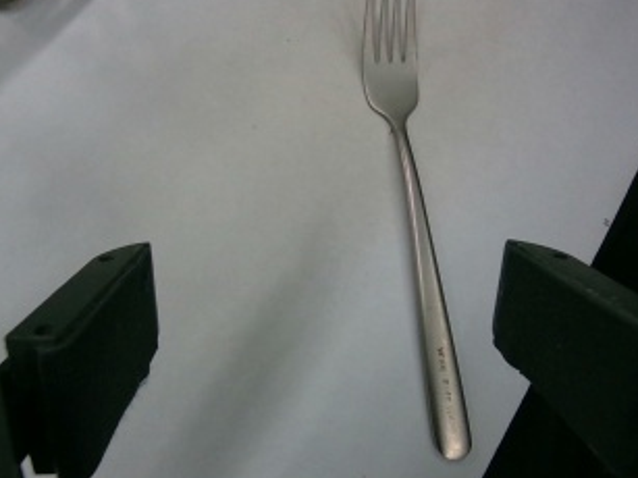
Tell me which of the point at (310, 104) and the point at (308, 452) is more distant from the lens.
point at (310, 104)
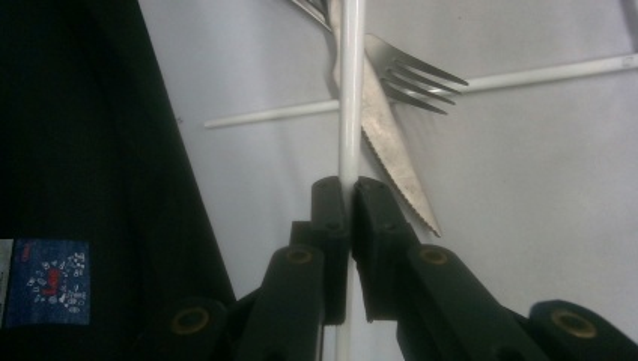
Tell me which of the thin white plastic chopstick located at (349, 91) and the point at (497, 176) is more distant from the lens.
point at (497, 176)
